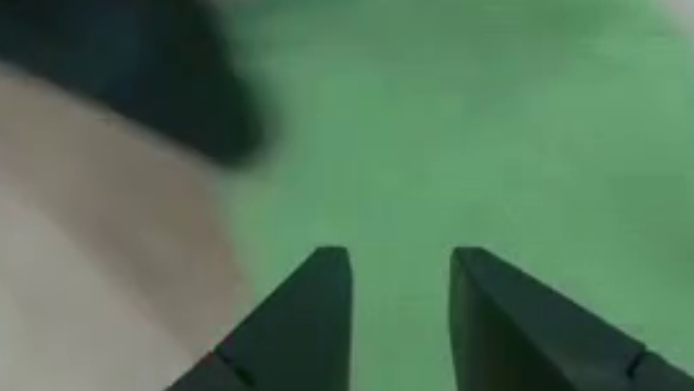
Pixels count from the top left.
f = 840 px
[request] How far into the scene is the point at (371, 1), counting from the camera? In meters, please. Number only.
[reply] 0.227
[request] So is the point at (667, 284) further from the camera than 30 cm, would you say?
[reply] no
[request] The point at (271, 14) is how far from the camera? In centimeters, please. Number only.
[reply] 24.6
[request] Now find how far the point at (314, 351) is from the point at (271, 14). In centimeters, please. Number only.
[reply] 18.4
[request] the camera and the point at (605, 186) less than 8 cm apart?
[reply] no
